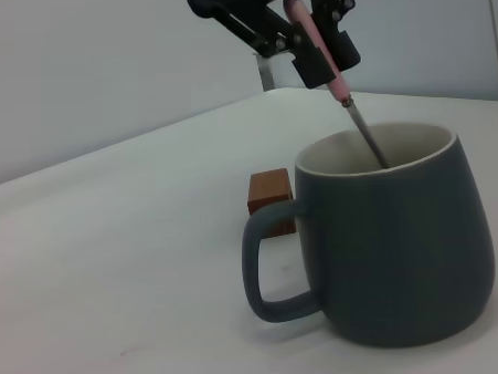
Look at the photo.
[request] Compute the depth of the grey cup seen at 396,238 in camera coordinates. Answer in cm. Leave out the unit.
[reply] 30.0
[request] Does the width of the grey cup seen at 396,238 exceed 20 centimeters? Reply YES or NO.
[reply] NO
